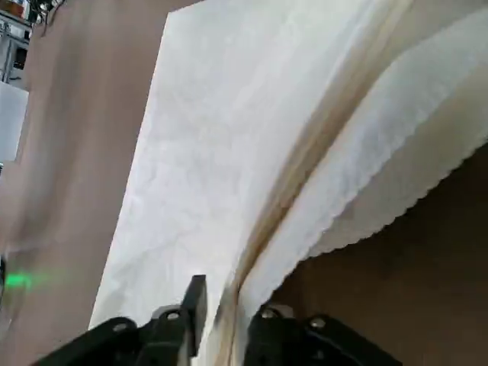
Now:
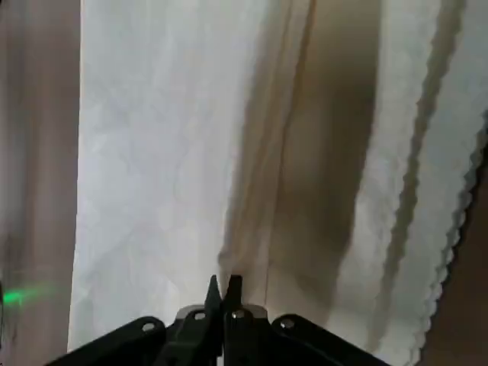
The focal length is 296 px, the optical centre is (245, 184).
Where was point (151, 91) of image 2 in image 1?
[228, 113]
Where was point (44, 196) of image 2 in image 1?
[81, 187]
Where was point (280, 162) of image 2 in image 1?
hidden
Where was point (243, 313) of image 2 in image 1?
on the gripper
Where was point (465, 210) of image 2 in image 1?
out of view
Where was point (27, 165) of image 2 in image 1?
[65, 155]
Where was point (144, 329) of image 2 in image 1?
on the gripper
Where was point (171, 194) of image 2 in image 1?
[235, 206]
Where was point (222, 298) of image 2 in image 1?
on the gripper
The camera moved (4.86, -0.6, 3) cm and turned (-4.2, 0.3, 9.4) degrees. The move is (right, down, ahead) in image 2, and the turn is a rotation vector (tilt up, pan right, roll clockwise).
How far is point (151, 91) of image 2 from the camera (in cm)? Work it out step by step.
Match in image 1: (228, 113)
Lens distortion: small
Without the rotation = (228, 113) rotated by (4.2, -0.3, -9.4) degrees = (213, 94)
Shift in x = 213 - 151 = 62 px
Pixels from centre = 213 - 245 = -32 px
Depth = (focal length × move right - pixels from centre × move ahead) / shift = (296 × 4.86 - (-32) × 3) / 62 = (1438.56 - (-96)) / 62 = 1534.56 / 62 = 24.8 cm
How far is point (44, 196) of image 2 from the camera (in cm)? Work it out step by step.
Match in image 1: (81, 187)
Lens distortion: small
Without the rotation = (81, 187) rotated by (4.2, -0.3, -9.4) degrees = (80, 192)
Shift in x = 80 - 44 = 36 px
Pixels from centre = 80 - 245 = -165 px
Depth = (focal length × move right - pixels from centre × move ahead) / shift = (296 × 4.86 - (-165) × 3) / 36 = (1438.56 - (-495)) / 36 = 1933.56 / 36 = 53.7 cm
